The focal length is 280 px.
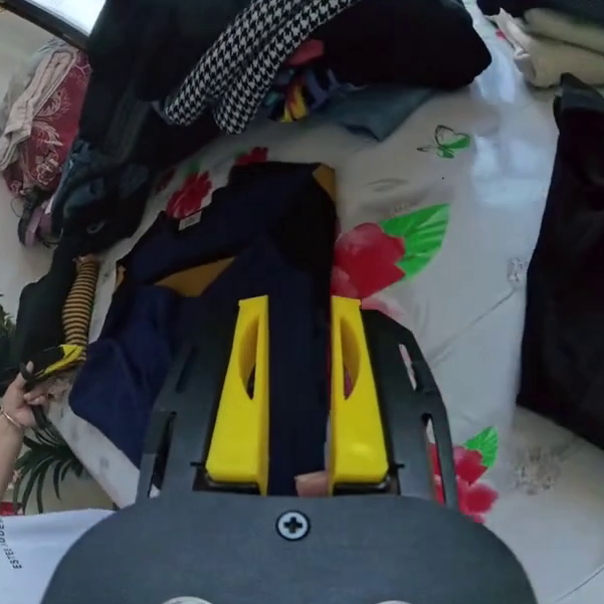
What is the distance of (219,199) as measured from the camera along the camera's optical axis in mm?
397

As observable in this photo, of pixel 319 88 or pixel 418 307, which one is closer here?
pixel 418 307

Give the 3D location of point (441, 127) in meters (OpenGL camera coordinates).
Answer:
(0.152, 0.186, -0.249)

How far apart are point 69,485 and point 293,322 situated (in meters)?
1.451

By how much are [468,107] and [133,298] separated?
0.569 metres

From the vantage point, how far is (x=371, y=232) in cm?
25.5

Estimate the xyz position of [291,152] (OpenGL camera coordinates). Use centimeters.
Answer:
(-1.2, 20.7, -35.9)

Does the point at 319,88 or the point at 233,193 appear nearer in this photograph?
the point at 319,88

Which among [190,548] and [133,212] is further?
[133,212]

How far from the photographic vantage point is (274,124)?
0.409 meters

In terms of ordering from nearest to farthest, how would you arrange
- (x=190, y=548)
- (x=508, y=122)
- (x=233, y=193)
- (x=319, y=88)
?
1. (x=190, y=548)
2. (x=508, y=122)
3. (x=319, y=88)
4. (x=233, y=193)

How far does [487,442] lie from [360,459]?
0.514 feet

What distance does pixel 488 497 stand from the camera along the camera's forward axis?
13.9 centimetres

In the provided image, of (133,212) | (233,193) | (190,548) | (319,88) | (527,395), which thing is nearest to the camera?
(190,548)

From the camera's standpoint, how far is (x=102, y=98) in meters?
0.354

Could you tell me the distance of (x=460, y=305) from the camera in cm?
19.4

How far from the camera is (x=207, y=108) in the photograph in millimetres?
296

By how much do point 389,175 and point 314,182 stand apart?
0.263 feet

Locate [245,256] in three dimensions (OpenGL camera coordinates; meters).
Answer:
(-0.066, 0.053, -0.323)

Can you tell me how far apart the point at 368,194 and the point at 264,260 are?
0.130 m

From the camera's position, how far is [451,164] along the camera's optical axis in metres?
0.232

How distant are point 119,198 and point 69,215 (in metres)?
0.145

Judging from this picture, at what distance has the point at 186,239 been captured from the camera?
0.417 m
